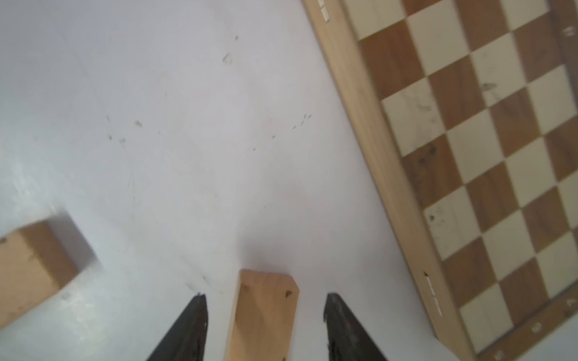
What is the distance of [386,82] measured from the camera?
11.4cm

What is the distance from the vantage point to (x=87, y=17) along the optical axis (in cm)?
10.1

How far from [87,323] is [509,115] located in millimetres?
227

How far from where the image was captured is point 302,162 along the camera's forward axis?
0.443 feet

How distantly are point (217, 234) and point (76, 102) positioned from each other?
8.7 centimetres

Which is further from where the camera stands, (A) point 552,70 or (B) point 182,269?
(A) point 552,70

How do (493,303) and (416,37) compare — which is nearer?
(416,37)

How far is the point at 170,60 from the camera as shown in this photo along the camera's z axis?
0.368 ft

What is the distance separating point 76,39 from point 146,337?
0.135 meters

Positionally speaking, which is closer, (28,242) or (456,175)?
(28,242)

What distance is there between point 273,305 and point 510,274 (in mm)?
124

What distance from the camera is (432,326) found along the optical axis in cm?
16.6

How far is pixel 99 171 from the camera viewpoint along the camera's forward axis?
106 millimetres

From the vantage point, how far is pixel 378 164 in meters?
0.138

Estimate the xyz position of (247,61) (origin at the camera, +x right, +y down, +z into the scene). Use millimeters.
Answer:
(-22, -57, 123)

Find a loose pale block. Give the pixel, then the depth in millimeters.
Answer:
[264, 333], 110 millimeters

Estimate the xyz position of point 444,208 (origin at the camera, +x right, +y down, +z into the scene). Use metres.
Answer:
(0.073, 0.012, 0.126)

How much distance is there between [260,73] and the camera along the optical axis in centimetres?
12.5
